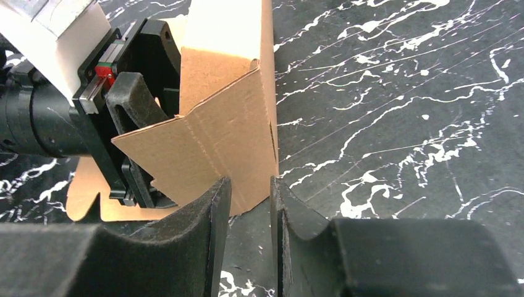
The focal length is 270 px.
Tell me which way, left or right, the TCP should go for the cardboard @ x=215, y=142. I'd say left.
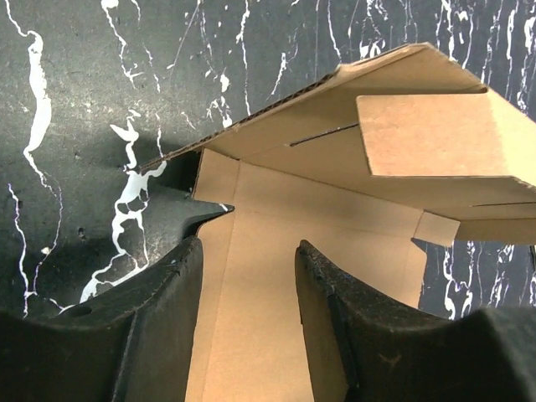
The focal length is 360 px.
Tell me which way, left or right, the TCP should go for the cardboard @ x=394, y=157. I'd say right.
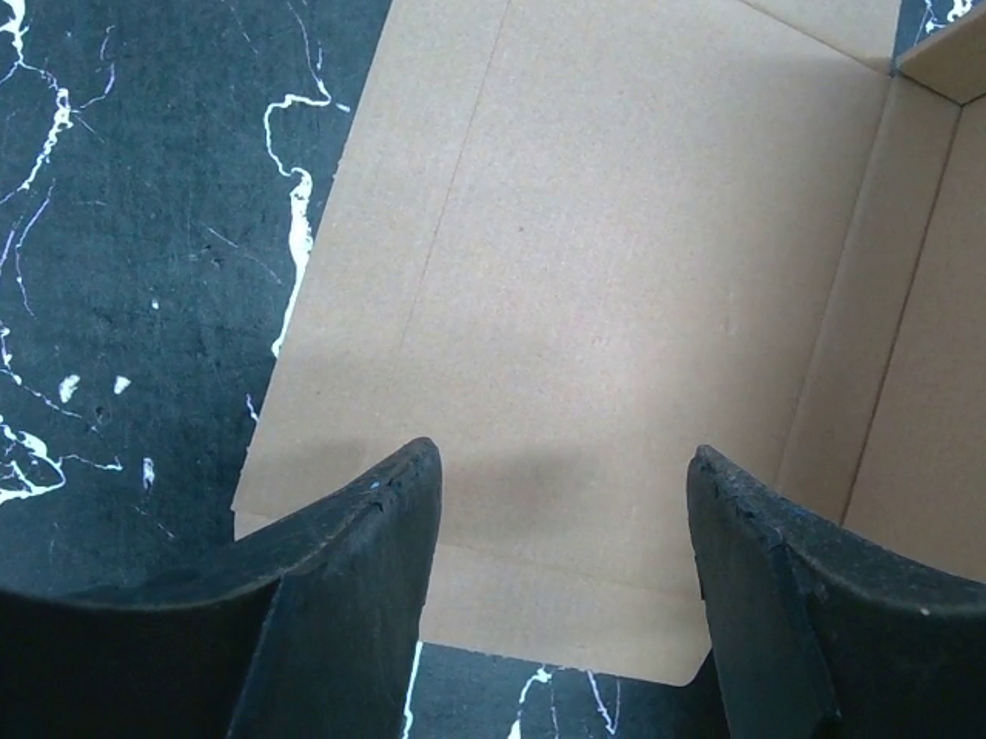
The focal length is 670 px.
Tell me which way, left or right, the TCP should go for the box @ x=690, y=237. I'd say right.
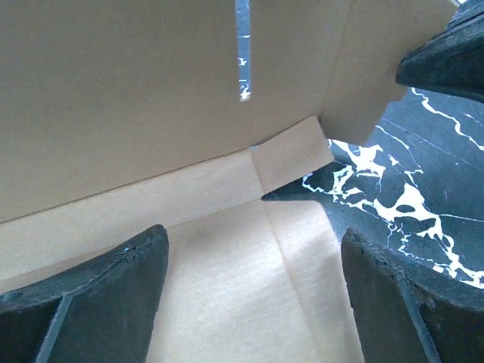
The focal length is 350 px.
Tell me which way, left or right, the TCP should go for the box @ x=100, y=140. I'd say left.
